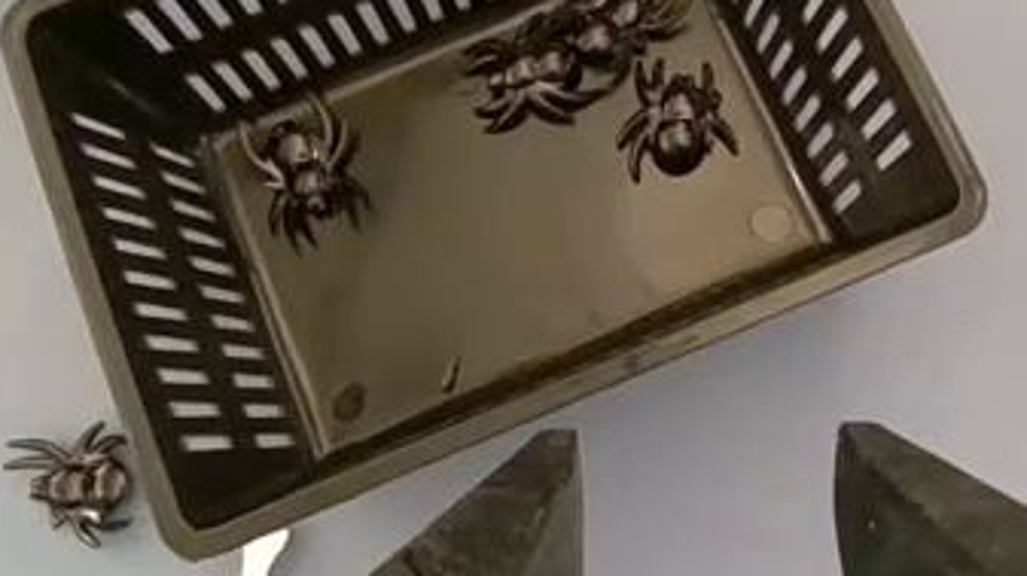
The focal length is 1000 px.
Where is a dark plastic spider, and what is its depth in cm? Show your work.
Position in the image: (74, 480)
Edges: (64, 447), (85, 543)
Span in pixels = sqrt((85 - 64)^2 + (543 - 447)^2) = 98 px
True span ≈ 2.2 cm
Distance = focal length * true span / span in pixels = 1000 * 2.2 / 98 = 22.4 cm
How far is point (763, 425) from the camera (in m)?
0.22
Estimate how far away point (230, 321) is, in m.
0.21
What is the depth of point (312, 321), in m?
0.23
